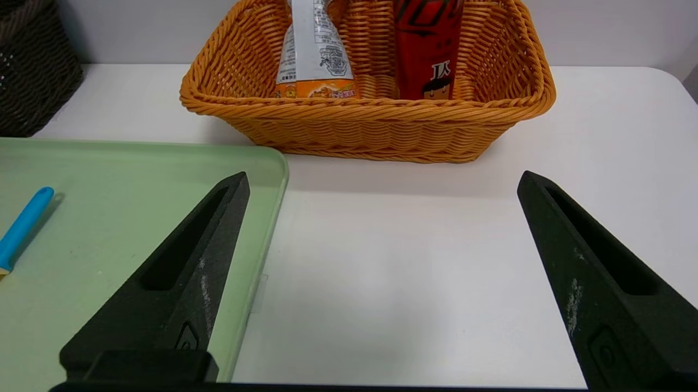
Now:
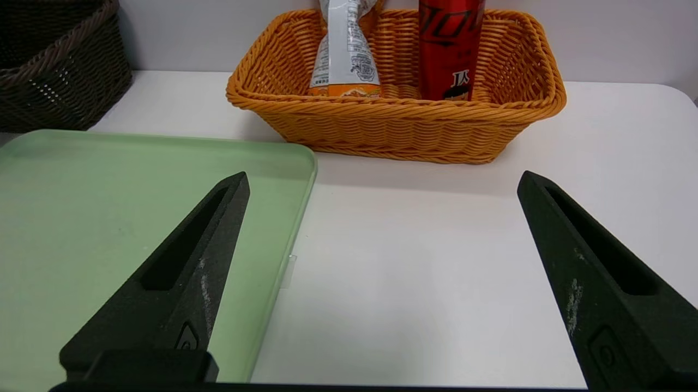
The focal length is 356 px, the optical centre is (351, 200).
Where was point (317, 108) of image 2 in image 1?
[283, 111]
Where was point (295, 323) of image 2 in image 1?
[267, 353]
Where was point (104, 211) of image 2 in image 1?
[53, 231]
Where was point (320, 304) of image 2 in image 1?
[295, 329]
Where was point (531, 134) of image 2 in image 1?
[519, 129]
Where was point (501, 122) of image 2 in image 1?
[486, 122]
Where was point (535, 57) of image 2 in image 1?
[520, 45]
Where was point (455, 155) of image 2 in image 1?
[437, 154]
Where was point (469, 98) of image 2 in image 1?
[450, 91]
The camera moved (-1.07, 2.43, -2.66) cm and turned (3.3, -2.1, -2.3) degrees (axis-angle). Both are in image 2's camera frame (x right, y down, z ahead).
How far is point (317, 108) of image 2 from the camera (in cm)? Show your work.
Match in image 1: (283, 111)
Lens distortion: small
Without the rotation = (283, 111) rotated by (-3.3, 2.1, 2.3) degrees = (300, 131)
Parallax in y = 131 - 108 = 23 px
Pixels from centre = 131 - 200 = -69 px
Depth = (focal length * move down - pixels from centre * move ahead) / parallax = (356 * 2.43 - (-69) * (-2.66)) / 23 = (865.08 - 183.54) / 23 = 681.54 / 23 = 29.6 cm
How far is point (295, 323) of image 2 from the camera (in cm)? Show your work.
Match in image 1: (267, 353)
Lens distortion: small
Without the rotation = (267, 353) rotated by (-3.3, 2.1, 2.3) degrees = (272, 373)
Parallax in y = 373 - 323 = 50 px
Pixels from centre = 373 - 200 = 173 px
Depth = (focal length * move down - pixels from centre * move ahead) / parallax = (356 * 2.43 - 173 * (-2.66)) / 50 = (865.08 - (-460.18)) / 50 = 1325.26 / 50 = 26.5 cm
